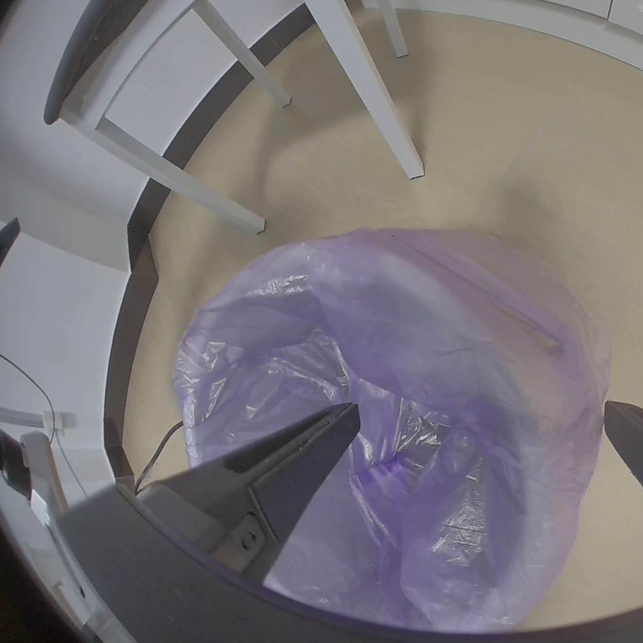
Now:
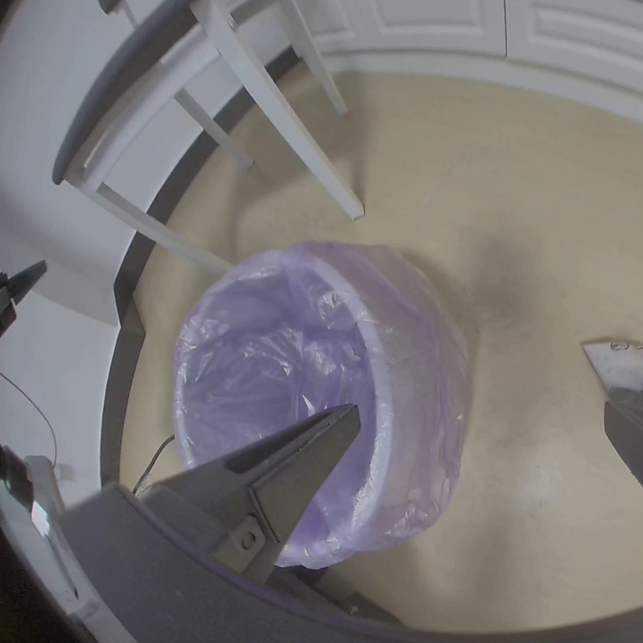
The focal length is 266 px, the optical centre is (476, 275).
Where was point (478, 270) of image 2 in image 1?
[560, 266]
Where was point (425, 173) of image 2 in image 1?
[502, 137]
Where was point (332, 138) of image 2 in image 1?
[388, 80]
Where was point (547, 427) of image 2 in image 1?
[606, 452]
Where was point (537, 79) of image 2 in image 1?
[636, 53]
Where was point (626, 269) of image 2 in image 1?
out of view
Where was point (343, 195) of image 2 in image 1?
[405, 150]
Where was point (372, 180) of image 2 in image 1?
[435, 135]
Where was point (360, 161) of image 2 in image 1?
[422, 111]
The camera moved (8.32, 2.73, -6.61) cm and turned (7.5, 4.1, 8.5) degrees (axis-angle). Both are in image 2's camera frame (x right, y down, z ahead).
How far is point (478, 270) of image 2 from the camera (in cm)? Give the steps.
Match in image 1: (560, 266)
Lens distortion: small
Corrected for the turn = (560, 266) rotated by (-7.5, -4.1, -8.5) degrees = (540, 290)
Parallax in x = 540 - 478 = 62 px
Pixels from centre = 540 - 476 = 64 px
Depth = (focal length * move right - pixels from centre * move ahead) / parallax = (266 * 8.32 - 64 * (-6.61)) / 62 = (2213.12 - (-423.04)) / 62 = 2636.16 / 62 = 42.5 cm
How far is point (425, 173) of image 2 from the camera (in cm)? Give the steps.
Match in image 1: (502, 137)
Lens distortion: too large to triangulate
Depth by eye ≈ 50.2 cm
